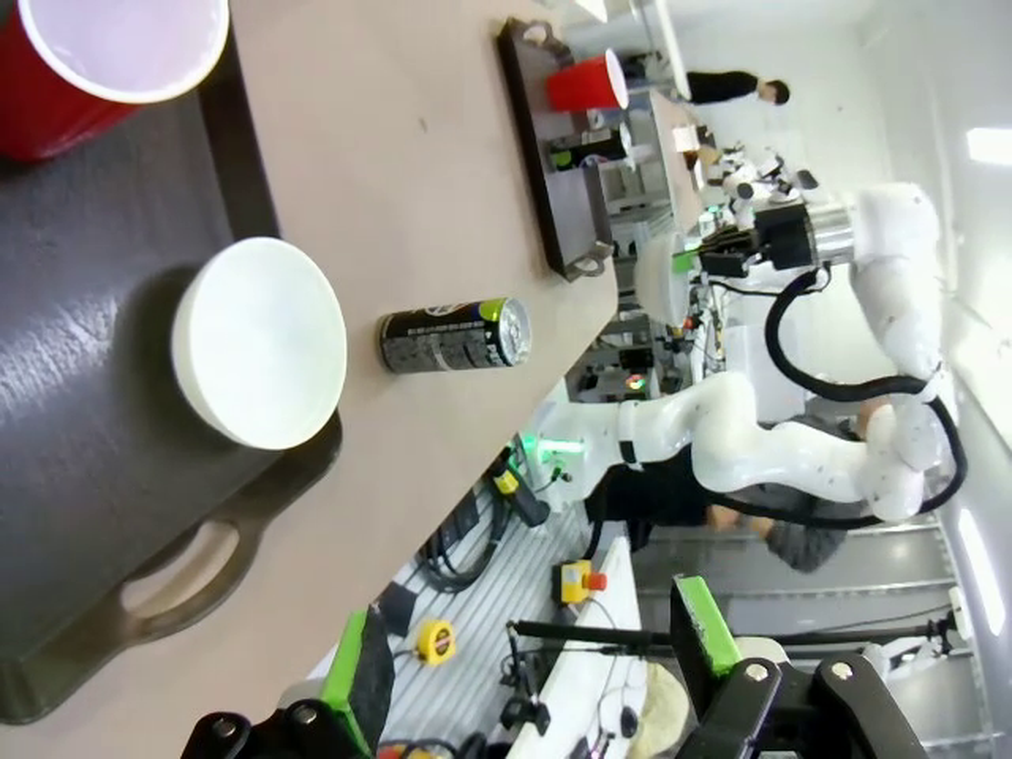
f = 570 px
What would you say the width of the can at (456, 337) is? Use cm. Roughly 4.9cm
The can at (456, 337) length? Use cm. Roughly 12.3cm
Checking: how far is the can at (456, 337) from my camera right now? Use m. Roughly 0.413m
